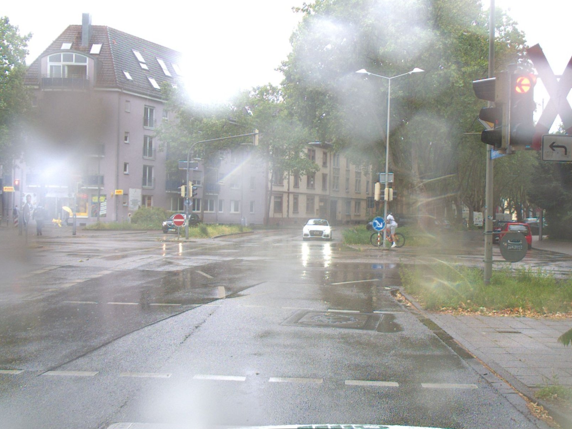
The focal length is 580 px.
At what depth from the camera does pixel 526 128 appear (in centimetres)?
695

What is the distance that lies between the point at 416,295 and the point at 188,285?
68.8 ft

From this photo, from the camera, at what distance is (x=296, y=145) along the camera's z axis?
6464 centimetres

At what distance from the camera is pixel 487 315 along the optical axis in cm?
884

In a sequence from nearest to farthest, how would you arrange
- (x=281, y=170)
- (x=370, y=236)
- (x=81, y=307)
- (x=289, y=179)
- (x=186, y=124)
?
1. (x=370, y=236)
2. (x=81, y=307)
3. (x=186, y=124)
4. (x=281, y=170)
5. (x=289, y=179)

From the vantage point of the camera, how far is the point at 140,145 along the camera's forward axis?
55.8 metres

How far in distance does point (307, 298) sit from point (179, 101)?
47555 mm

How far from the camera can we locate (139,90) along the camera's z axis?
55.2 meters

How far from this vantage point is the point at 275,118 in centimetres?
6504

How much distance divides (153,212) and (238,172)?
2038cm

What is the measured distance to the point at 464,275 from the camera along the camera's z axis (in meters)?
11.6

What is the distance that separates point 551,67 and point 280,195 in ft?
226

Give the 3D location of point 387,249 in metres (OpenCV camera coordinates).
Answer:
(4.79, 1.59, 27.05)

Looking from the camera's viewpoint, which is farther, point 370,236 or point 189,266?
point 370,236

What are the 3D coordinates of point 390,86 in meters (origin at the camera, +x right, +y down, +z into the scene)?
(5.38, -6.30, 29.61)

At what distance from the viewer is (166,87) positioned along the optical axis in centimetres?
5570

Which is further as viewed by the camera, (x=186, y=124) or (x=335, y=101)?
(x=186, y=124)

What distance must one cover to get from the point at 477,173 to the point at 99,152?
164 ft

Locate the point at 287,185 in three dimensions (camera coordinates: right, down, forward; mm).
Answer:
(218, -3637, 76945)

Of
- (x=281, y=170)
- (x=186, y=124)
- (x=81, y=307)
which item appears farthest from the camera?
(x=281, y=170)

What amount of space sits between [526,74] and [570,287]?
4.54 meters

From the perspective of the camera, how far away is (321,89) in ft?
126
